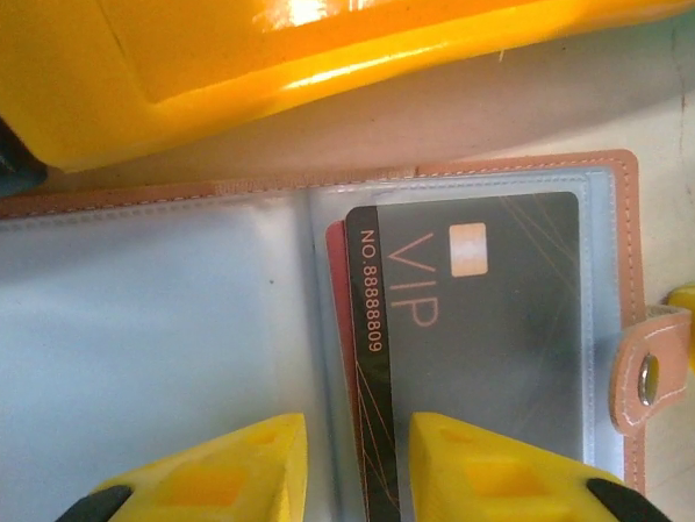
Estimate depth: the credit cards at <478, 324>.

About 3.9 in.

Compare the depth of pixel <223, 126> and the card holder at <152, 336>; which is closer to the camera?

It looks like pixel <223, 126> is nearer.

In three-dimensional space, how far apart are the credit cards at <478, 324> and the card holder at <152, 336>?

Estimated: 2.6 in.

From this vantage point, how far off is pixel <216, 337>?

I'd estimate 3.5 in.

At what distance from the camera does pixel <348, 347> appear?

Its depth is about 3.7 in.

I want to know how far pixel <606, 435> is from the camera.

Depth: 4.5 in.

